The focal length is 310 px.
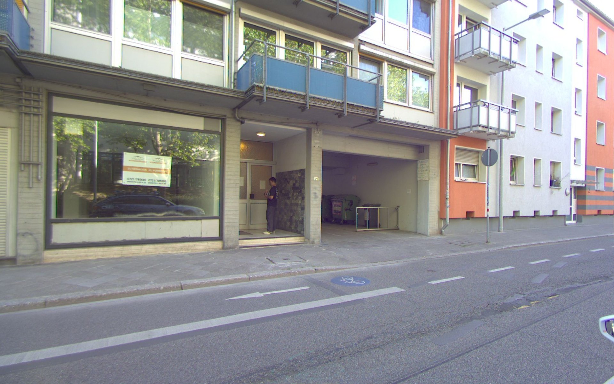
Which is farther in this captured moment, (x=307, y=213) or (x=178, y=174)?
(x=178, y=174)

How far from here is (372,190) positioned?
15045 millimetres

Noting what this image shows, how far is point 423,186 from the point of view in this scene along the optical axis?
12.3 meters

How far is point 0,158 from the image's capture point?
239 inches

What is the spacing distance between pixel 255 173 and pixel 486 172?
9997 mm

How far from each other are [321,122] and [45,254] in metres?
7.41

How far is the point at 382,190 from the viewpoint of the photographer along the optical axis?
1443 cm

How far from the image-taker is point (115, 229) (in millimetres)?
7051

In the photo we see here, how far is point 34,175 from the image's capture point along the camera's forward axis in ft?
20.5

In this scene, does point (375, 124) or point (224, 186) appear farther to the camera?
point (375, 124)

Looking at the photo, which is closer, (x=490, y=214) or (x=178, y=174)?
(x=490, y=214)

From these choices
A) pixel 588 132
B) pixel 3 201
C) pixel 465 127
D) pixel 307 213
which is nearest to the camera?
pixel 3 201

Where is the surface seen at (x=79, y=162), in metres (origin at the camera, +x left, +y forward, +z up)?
(8.11, 11.09, 1.07)

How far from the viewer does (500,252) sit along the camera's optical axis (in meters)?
9.09

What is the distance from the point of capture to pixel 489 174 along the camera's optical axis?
1389 centimetres

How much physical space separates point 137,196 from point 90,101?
46.6 feet

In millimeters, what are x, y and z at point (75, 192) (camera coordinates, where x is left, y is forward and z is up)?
(8038, 10810, 54)

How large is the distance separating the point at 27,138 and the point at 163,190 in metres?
14.6

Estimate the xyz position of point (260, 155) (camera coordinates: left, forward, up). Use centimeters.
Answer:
(176, 1136, 137)

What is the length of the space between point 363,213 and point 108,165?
15.2m

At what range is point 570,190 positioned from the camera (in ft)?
62.5

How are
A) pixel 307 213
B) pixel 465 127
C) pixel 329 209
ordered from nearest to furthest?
1. pixel 307 213
2. pixel 465 127
3. pixel 329 209

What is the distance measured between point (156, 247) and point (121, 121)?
287 centimetres
